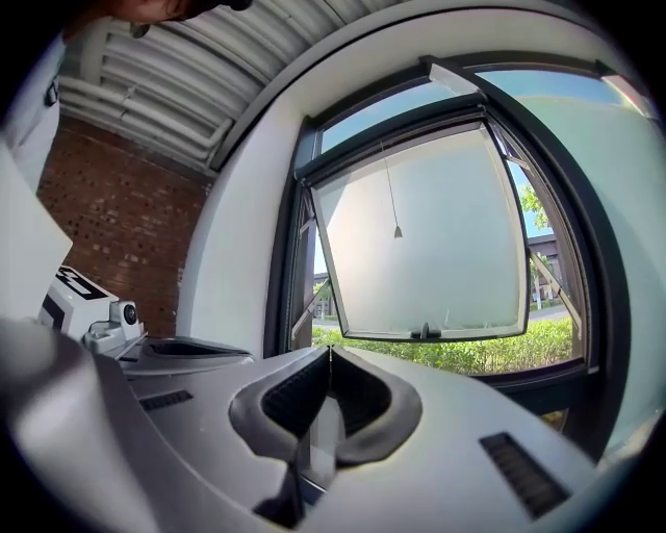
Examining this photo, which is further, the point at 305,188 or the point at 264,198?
the point at 305,188

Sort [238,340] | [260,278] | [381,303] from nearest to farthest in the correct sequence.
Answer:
[238,340] < [260,278] < [381,303]

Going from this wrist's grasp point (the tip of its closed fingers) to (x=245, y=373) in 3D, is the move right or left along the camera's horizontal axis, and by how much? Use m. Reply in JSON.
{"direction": "left", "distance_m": 0.037}

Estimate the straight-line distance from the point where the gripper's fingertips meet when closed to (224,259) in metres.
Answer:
0.478

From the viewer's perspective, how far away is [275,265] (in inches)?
22.78

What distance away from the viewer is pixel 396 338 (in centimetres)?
61.2

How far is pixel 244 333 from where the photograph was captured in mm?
455

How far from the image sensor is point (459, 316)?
496mm

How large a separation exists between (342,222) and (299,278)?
1.077ft

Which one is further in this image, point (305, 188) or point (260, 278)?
point (305, 188)

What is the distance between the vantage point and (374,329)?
704 mm

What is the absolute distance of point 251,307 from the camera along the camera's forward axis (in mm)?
495

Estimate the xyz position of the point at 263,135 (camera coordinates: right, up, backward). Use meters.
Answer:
(-0.340, 0.652, -0.607)

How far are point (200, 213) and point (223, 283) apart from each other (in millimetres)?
1392

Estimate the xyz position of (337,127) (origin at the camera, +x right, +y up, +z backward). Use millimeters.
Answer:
(33, 912, -825)

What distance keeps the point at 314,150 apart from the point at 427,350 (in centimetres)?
163.6

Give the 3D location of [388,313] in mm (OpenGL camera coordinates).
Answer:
(247, -204, -656)

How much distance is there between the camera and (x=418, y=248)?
0.556 meters

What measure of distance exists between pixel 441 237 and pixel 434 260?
0.089 meters

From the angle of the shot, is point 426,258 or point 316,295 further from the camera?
point 316,295

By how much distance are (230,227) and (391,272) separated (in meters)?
0.629

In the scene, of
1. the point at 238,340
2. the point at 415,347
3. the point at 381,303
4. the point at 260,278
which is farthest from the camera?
the point at 415,347

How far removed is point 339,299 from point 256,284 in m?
0.402

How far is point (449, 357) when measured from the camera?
2.945 feet

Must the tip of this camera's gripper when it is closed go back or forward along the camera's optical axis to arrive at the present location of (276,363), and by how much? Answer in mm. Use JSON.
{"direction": "back", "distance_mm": 28}

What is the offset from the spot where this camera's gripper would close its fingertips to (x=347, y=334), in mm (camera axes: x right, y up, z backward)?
(80, -285, -648)

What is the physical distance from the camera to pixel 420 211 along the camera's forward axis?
530 millimetres
